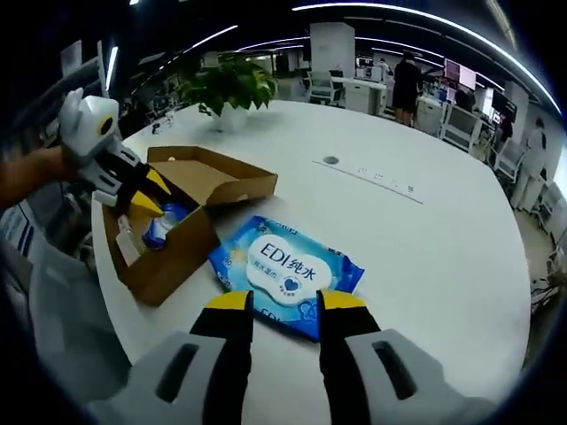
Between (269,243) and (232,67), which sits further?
(232,67)

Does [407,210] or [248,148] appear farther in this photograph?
[248,148]

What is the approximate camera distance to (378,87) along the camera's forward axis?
2217 millimetres

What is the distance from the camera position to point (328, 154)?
0.48 m

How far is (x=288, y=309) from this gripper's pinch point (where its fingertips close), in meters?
0.07

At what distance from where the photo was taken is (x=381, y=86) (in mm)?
2276

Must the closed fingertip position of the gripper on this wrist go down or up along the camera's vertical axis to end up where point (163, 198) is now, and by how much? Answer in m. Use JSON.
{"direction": "up", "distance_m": 0.070}

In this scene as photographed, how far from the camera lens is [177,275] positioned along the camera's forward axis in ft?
0.74

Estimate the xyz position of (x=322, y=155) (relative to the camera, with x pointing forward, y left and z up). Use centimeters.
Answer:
(47.9, -10.4, 14.4)

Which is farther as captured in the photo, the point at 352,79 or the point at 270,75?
the point at 352,79

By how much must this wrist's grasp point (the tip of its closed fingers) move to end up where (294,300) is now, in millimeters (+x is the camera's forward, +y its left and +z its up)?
(58, 0, -44)

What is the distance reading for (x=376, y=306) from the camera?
0.20 metres

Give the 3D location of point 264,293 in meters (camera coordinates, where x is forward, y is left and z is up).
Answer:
(0.197, 0.022, -0.096)

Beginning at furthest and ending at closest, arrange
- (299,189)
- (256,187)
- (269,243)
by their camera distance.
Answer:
(299,189), (256,187), (269,243)

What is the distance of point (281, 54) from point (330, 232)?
21.224ft

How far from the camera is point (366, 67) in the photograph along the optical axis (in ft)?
11.98

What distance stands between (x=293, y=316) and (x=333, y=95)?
3300mm

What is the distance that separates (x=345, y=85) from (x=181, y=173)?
118.65 inches

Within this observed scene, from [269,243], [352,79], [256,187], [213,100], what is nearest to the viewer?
[269,243]

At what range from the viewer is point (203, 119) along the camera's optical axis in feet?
2.98

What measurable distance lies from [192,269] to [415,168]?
0.58 metres

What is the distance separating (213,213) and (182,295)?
167 millimetres

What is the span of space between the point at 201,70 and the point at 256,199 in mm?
535

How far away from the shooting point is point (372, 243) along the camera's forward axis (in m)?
0.27

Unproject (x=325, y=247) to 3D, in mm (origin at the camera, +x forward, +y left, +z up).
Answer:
(229, -52, -48)

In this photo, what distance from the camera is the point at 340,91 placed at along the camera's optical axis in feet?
8.68

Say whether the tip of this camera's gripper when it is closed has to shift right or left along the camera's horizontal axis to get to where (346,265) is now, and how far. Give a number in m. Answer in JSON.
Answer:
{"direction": "right", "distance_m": 0.064}
